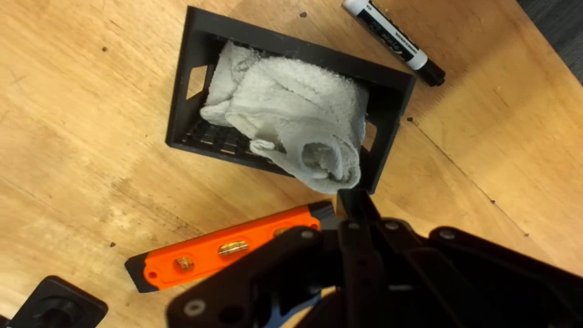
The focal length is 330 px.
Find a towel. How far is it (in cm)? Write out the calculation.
Position in the image: (296, 96)
Edge pixels: (273, 163), (308, 63)
Size in pixels = √((308 - 273)² + (163 - 63)²) = 106 px
True size ≈ 6.1 cm
Depth = focal length × true size / size in pixels = 330 × 6.1 / 106 = 19.0 cm
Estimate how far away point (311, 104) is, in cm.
19.5
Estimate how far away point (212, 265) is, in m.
0.354
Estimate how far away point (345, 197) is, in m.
0.157
